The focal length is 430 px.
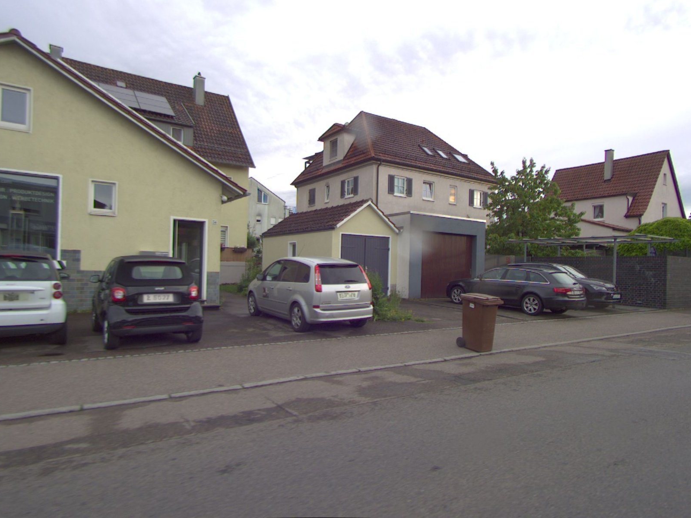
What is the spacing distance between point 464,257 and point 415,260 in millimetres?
3170

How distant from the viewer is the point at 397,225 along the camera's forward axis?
55.0 feet

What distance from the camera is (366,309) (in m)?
9.28

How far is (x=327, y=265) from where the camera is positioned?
900 centimetres

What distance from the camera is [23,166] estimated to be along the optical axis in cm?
1002

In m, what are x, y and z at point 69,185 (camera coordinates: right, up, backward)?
(-7.10, 1.80, -10.56)

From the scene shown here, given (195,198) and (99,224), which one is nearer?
(99,224)

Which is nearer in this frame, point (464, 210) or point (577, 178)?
point (464, 210)

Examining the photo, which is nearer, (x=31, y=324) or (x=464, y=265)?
(x=31, y=324)

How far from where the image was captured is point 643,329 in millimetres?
11927

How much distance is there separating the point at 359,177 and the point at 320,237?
11.8 metres

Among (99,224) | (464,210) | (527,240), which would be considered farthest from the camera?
(464,210)

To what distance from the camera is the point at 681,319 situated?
13785 millimetres

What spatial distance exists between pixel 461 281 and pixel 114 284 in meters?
11.8

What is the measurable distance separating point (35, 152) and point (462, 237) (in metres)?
15.4

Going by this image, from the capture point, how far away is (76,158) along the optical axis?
10.7 metres

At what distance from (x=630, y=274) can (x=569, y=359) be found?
1293cm

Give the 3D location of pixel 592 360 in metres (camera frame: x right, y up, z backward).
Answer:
(4.17, -1.66, -7.43)

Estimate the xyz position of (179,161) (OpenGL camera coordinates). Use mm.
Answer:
(-4845, 2725, -12122)

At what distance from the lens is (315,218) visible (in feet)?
55.4

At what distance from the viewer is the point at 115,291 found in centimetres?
700

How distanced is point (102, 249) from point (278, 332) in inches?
230

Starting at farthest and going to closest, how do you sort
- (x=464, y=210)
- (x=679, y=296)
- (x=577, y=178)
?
(x=577, y=178) > (x=464, y=210) > (x=679, y=296)
